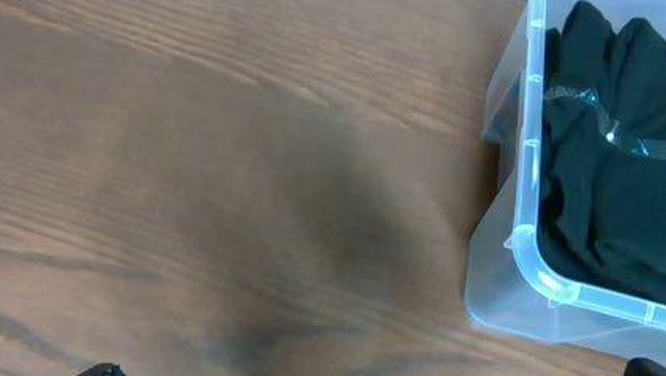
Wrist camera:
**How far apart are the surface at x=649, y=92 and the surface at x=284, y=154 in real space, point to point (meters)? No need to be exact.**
0.26 m

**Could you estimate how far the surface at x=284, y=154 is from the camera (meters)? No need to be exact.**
0.42 m

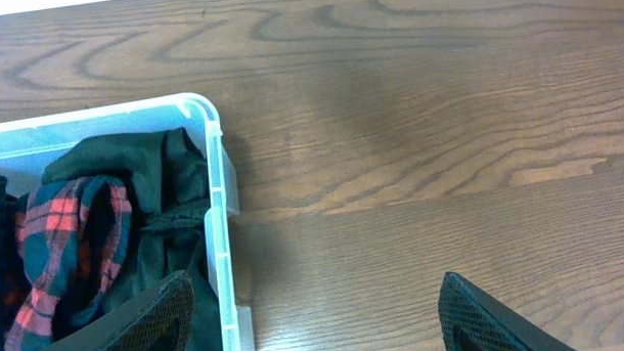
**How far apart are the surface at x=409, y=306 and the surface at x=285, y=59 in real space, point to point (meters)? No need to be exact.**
0.34 m

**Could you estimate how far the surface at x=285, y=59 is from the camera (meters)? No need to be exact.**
0.45 m

